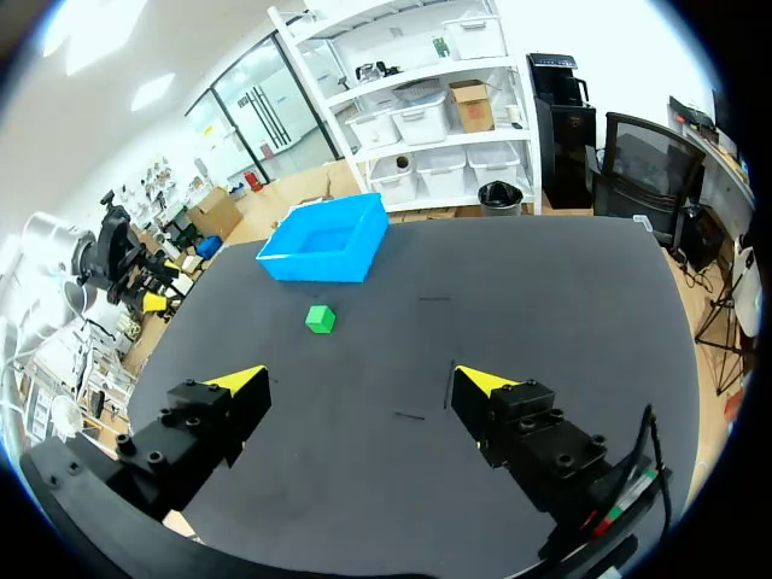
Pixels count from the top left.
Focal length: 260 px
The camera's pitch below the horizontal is 46°.
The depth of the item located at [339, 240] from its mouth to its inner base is 6.7 centimetres.
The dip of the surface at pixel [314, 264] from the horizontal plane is 86°.
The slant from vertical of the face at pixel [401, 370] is 90°.
